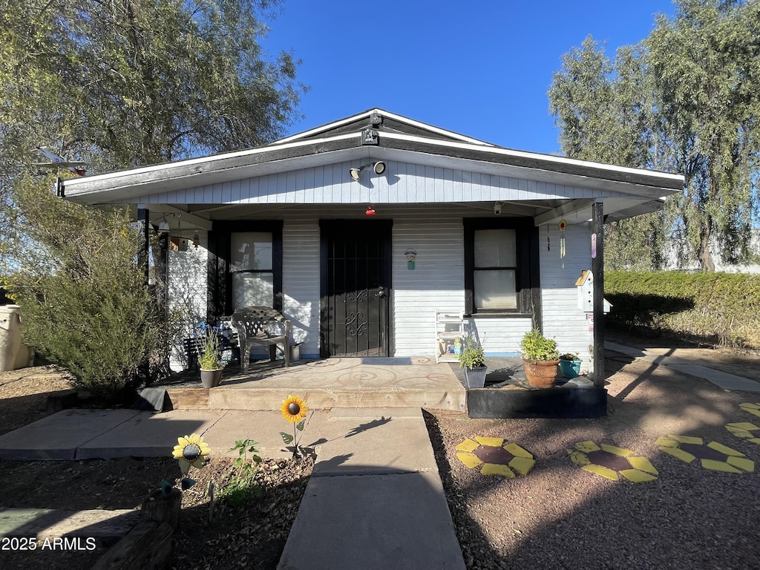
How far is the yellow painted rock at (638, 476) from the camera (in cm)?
286.3
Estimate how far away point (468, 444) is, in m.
3.35
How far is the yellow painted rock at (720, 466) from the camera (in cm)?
303.7
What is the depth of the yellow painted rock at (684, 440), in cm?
355.7
